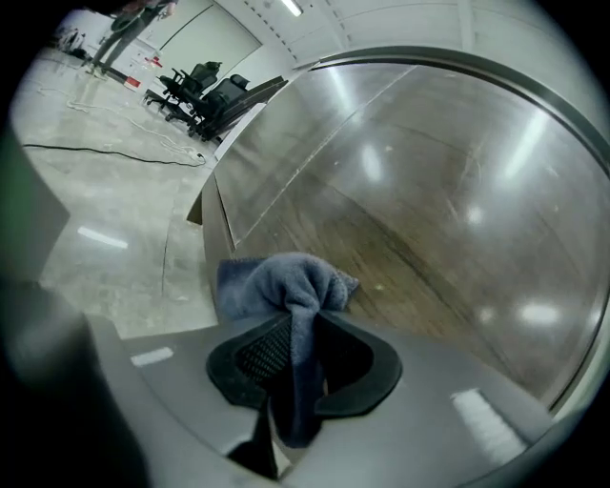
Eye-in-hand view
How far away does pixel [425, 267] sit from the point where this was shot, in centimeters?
roughly 7.1 centimeters
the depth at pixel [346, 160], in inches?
roughly 4.9 inches
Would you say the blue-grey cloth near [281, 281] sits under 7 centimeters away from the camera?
nope
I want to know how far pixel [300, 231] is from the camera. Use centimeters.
roughly 13.1 centimeters
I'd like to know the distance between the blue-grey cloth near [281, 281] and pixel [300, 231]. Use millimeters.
roughly 51 millimeters
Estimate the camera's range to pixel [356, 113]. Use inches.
roughly 5.4 inches
